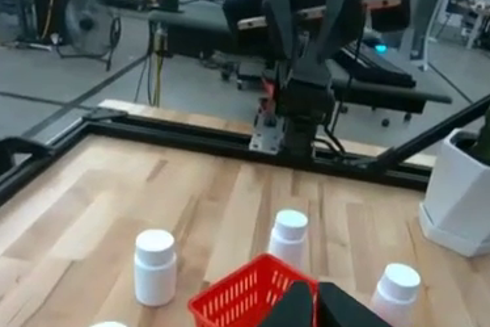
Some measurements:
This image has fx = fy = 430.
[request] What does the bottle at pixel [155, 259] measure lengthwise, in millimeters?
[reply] I'd put the bottle at pixel [155, 259] at 78 mm.
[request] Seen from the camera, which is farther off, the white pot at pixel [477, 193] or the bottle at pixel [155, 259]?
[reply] The white pot is the farther one.
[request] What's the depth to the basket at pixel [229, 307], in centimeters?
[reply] Estimated at 40.9 cm.
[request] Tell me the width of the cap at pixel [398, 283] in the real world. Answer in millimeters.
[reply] Probably around 36 mm.
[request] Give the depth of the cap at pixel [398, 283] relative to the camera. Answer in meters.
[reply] The camera is 0.411 m from the cap at pixel [398, 283].
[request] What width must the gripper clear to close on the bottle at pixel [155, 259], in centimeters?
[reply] About 3.9 cm, judging by the image.
